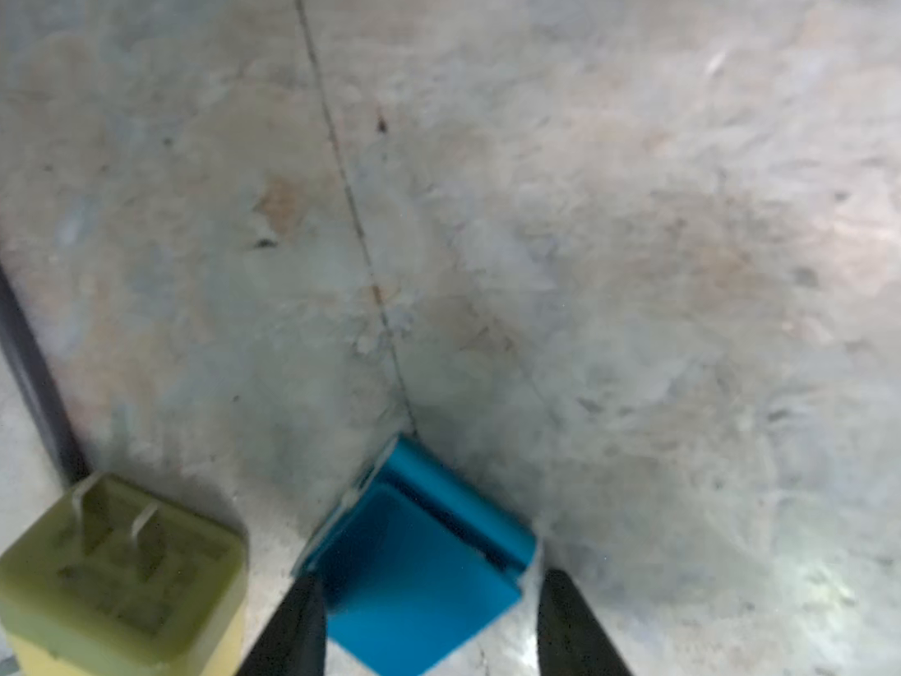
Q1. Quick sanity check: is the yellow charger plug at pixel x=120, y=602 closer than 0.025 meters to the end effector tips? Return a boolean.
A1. False

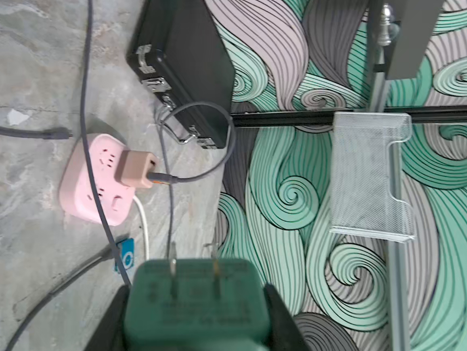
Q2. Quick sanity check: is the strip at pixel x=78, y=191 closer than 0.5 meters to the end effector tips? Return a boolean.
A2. True

